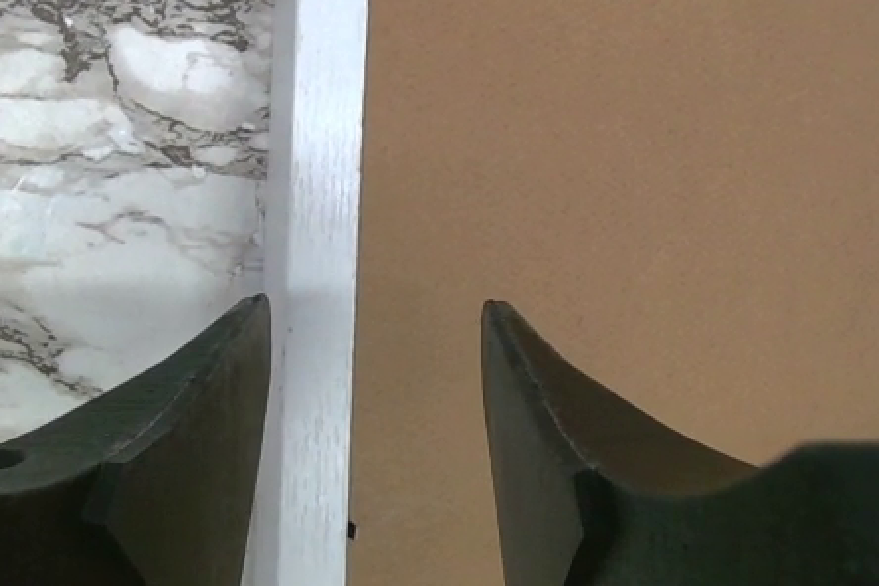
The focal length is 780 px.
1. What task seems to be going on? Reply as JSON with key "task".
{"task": "unclear; no object is being handled"}
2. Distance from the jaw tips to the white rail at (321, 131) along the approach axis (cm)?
5.6 cm
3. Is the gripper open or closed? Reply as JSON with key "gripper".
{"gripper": "open"}
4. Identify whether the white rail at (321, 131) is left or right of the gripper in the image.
left
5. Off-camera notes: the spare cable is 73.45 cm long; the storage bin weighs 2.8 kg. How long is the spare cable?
73.45 cm
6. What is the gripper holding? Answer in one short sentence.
The gripper doesn't appear to be holding anything.
